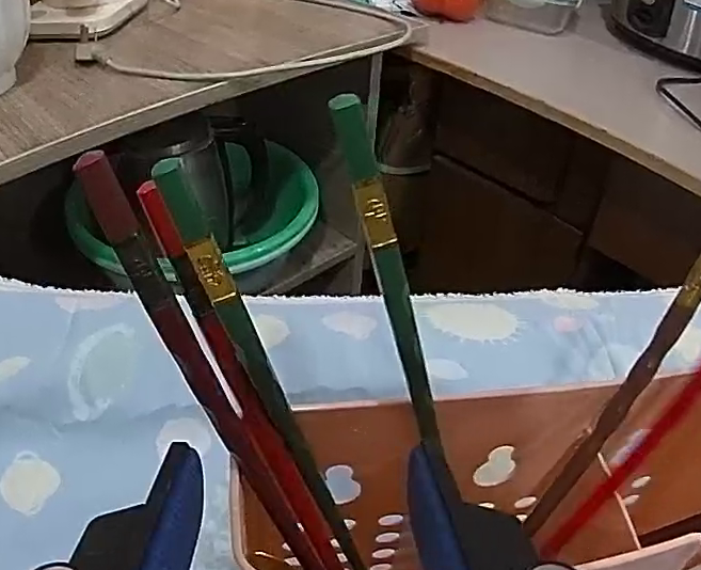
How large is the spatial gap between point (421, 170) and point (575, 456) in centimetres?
82.7

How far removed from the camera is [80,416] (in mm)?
341

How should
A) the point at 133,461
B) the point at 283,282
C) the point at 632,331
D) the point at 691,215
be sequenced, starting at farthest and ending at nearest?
the point at 283,282, the point at 691,215, the point at 632,331, the point at 133,461

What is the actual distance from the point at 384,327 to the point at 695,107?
1.893 ft

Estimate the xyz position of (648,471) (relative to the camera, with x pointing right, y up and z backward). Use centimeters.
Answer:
(12.7, -7.8, -25.2)

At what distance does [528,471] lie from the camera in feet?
0.78

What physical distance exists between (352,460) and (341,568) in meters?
0.04

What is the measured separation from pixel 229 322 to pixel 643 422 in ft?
0.53

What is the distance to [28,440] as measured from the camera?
32.9cm

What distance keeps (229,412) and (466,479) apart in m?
0.11

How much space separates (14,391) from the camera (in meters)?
0.34

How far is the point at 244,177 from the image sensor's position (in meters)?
0.87

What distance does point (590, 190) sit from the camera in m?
0.81

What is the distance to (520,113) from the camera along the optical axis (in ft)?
2.77

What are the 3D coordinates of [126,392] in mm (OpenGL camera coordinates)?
(-125, -61, -351)

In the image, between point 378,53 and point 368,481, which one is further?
point 378,53

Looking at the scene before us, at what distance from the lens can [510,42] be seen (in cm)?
82.0

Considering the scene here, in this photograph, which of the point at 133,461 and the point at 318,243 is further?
the point at 318,243

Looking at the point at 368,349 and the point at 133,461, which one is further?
the point at 368,349

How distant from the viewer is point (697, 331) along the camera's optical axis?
419 millimetres

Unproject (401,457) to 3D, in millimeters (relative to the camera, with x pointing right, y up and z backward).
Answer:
(18, -59, -220)

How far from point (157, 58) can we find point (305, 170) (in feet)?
1.04

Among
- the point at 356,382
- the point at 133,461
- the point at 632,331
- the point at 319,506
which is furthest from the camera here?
the point at 632,331
